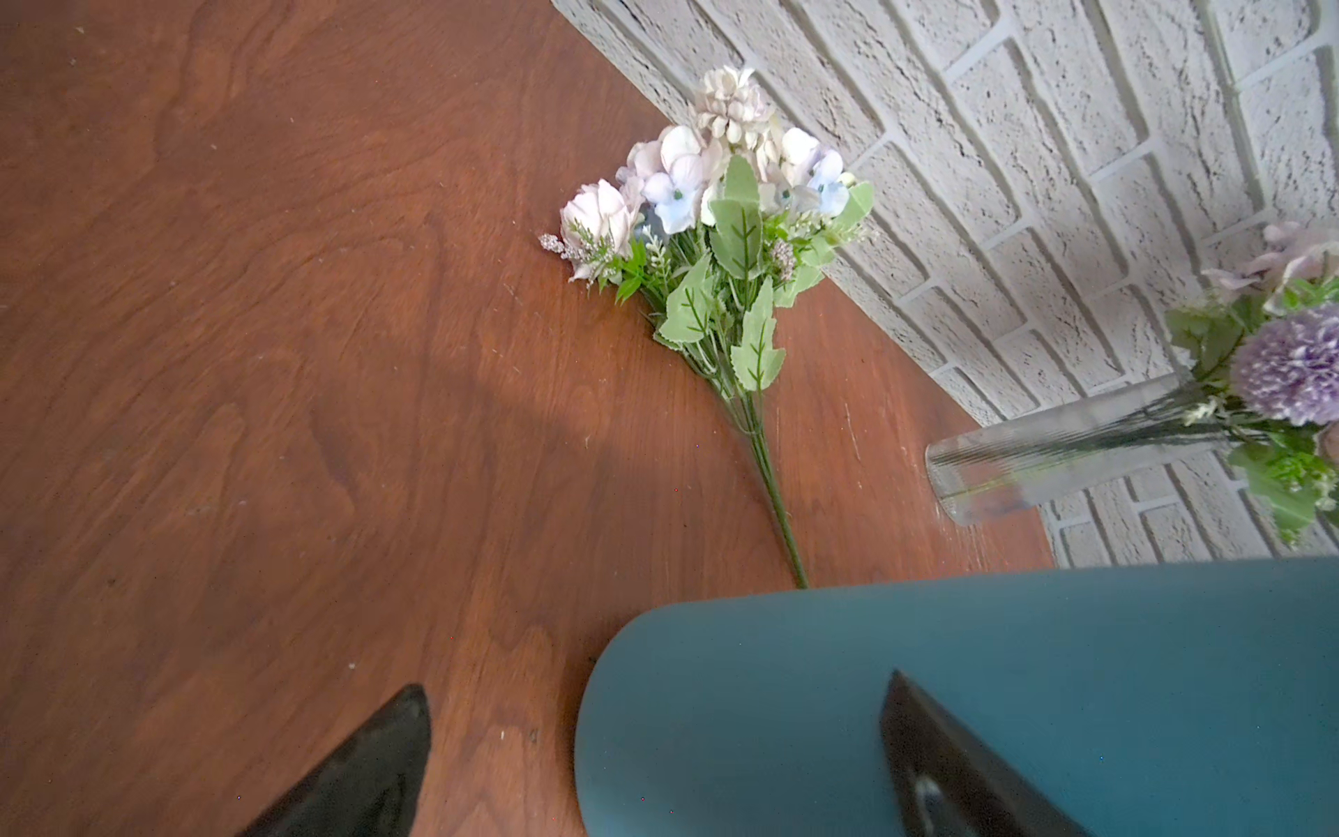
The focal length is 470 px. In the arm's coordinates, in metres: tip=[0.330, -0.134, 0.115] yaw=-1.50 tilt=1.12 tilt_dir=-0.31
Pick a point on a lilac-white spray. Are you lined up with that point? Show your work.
Lilac-white spray: at (724, 238)
Spot straight below the gripper: (481, 707)
Offset right in the picture ≈ 0.075 m
Offset up in the picture ≈ 0.217 m
Picture right, in the arm's axes = (cos(yaw), sin(yaw)) = (cos(-1.50), sin(-1.50)) = (0.071, -0.997)
Picture up, in the arm's axes = (-sin(yaw), cos(yaw)) = (0.997, 0.071)
Move = offset right × picture right + offset up × picture up = 0.075 × (0.071, -0.997) + 0.217 × (0.997, 0.071) = (0.222, -0.059) m
Target = tip + move = (0.330, -0.134) + (0.222, -0.059) = (0.552, -0.193) m
Length of the move = √(0.222² + (-0.059)²) = 0.230 m
Lined up (within 0.02 m)? 0.230 ≥ 0.02, so no
